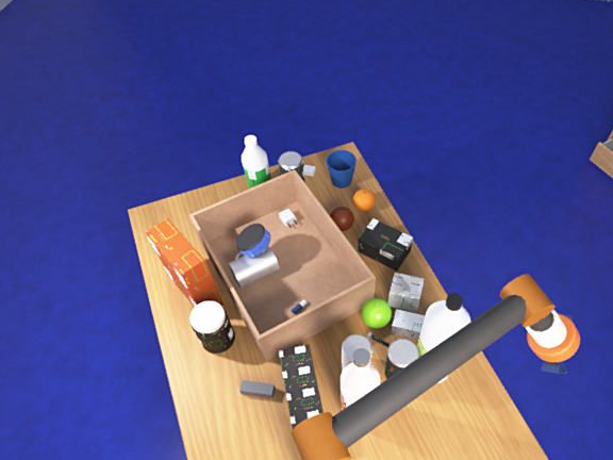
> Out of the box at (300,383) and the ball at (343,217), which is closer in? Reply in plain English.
The box is nearer the lens.
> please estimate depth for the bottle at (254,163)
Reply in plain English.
It's about 1.37 m away.
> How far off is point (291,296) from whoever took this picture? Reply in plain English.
It's roughly 1.28 m from the lens.
